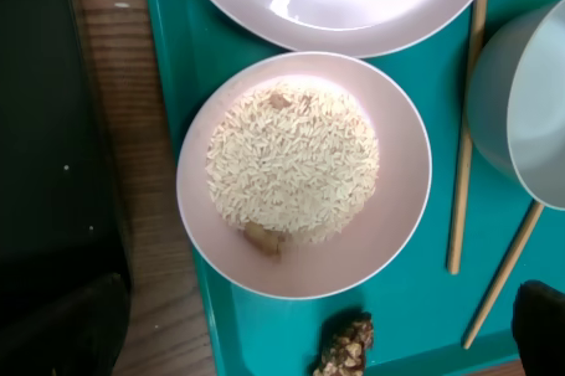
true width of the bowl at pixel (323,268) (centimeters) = 11.8
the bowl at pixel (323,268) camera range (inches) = 8.4
